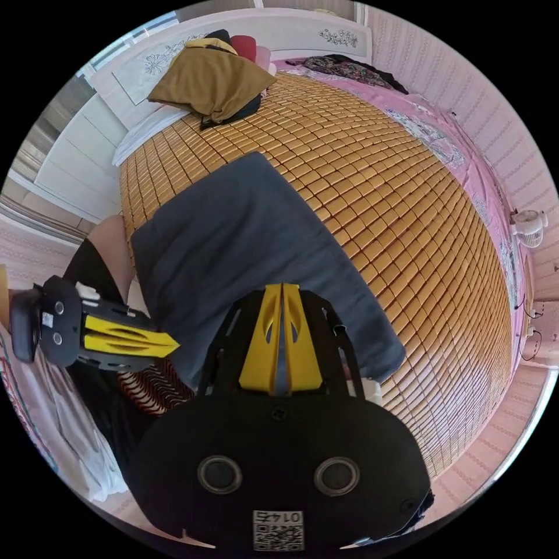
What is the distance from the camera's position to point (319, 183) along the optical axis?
260mm

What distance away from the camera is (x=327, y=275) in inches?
9.26

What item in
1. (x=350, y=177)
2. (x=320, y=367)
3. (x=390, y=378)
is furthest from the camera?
(x=350, y=177)

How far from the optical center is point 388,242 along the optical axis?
246mm

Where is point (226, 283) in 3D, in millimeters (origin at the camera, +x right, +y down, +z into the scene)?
(-81, -2, 237)

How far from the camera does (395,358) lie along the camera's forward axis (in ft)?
0.67

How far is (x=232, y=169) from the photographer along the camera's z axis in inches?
9.98

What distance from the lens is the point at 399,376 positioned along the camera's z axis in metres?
0.21

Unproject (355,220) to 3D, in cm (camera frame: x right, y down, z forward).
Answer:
(13.1, -11.2, 25.3)

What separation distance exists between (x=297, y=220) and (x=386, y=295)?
18.8cm

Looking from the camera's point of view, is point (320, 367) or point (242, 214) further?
point (242, 214)

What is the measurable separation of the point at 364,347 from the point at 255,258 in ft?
0.70

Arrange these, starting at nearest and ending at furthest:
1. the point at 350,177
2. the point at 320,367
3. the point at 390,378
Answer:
the point at 320,367, the point at 390,378, the point at 350,177

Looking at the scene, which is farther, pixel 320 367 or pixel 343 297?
pixel 343 297

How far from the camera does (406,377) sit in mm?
208

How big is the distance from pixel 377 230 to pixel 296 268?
167mm

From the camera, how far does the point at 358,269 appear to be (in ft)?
0.79

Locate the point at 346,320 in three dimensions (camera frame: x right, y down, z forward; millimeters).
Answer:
(98, 52, 226)

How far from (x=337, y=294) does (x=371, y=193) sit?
0.707 ft

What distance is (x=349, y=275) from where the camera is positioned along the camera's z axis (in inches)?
9.24

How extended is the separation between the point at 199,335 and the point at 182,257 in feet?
0.43

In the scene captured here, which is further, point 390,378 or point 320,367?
point 390,378

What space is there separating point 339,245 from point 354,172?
17.5 cm
